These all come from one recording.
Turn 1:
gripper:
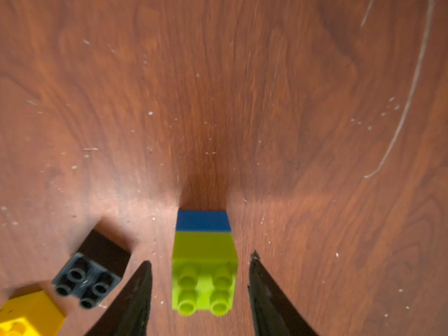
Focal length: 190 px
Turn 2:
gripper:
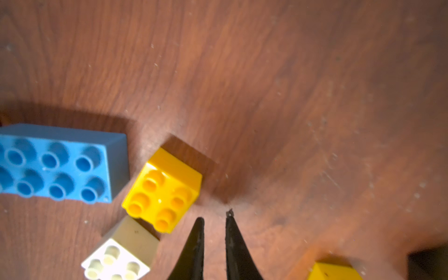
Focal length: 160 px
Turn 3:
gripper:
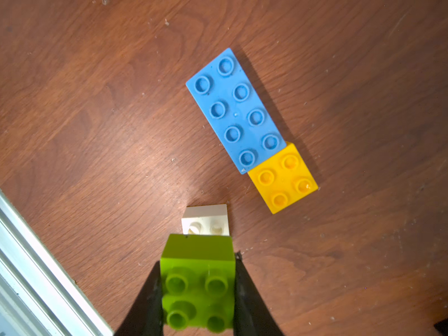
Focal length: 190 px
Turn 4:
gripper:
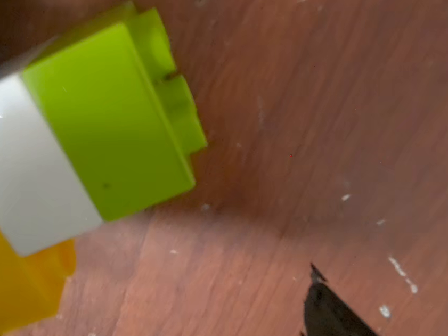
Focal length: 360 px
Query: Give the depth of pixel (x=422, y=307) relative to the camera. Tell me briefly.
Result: Maybe 144 millimetres.
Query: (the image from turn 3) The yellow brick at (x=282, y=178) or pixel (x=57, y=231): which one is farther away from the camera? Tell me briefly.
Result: pixel (x=57, y=231)
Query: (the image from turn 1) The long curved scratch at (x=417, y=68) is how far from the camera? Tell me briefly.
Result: Roughly 108 millimetres from the viewpoint.
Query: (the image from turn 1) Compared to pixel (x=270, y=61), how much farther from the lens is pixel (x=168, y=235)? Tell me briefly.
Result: The gap is 28 millimetres.
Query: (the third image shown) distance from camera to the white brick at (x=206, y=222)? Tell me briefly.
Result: Approximately 127 millimetres.
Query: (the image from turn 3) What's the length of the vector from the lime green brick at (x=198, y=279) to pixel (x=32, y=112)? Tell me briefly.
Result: The distance is about 164 millimetres.
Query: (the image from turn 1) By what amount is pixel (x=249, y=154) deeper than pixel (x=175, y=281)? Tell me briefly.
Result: 25 millimetres.
